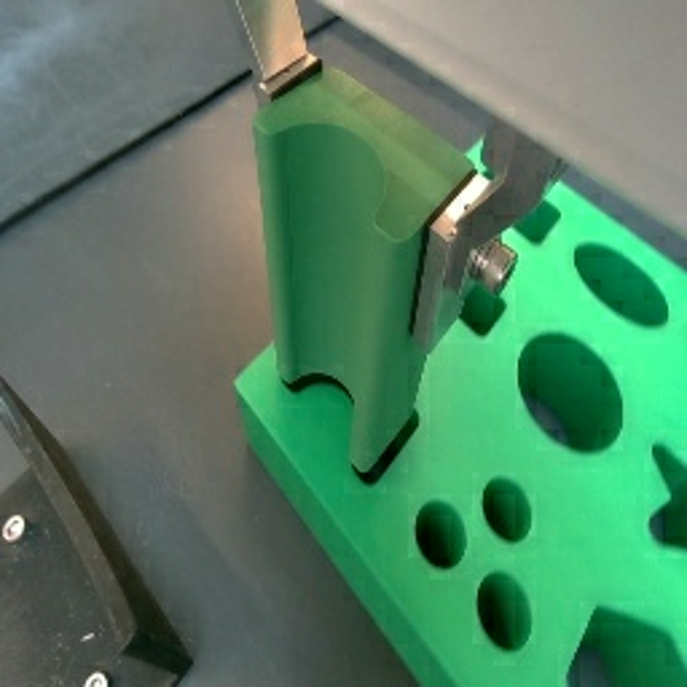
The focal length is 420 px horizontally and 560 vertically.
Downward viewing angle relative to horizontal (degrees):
55 degrees
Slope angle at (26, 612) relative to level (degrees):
1 degree
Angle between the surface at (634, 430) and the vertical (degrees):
90 degrees
